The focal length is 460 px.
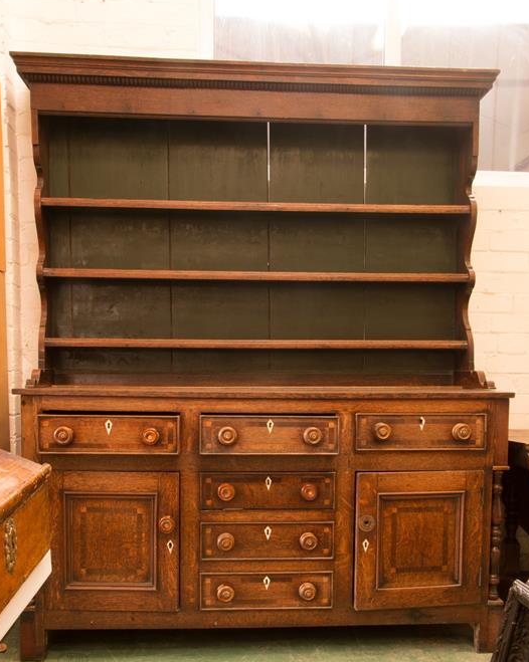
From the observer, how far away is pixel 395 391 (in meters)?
1.75

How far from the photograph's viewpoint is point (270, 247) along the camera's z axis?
2.15m

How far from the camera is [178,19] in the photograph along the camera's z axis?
2.20 metres

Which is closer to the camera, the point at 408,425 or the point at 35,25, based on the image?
the point at 408,425

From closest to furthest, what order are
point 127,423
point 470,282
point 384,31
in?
1. point 127,423
2. point 470,282
3. point 384,31

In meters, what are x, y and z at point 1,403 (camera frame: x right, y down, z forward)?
(-1.14, 0.32, 2.00)

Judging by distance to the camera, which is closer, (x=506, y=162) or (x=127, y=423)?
(x=127, y=423)

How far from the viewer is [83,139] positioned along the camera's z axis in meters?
2.08

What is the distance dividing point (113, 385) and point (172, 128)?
118cm

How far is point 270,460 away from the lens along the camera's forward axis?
1.71m

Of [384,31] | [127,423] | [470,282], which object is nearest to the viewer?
[127,423]

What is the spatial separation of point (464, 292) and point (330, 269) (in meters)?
0.60

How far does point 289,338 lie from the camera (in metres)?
2.15

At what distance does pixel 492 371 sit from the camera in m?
2.36

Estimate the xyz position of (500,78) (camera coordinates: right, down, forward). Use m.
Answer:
(1.24, -1.33, 2.49)

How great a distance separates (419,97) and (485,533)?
176 cm

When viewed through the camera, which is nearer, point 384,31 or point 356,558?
point 356,558

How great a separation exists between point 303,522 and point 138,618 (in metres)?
0.70

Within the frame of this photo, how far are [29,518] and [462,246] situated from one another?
1963 mm

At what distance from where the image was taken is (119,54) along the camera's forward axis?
2194 millimetres

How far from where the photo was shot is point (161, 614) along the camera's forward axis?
1.69m

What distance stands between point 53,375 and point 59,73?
1.22 m

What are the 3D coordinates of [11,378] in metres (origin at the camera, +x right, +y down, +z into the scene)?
(-1.16, 0.22, 2.11)
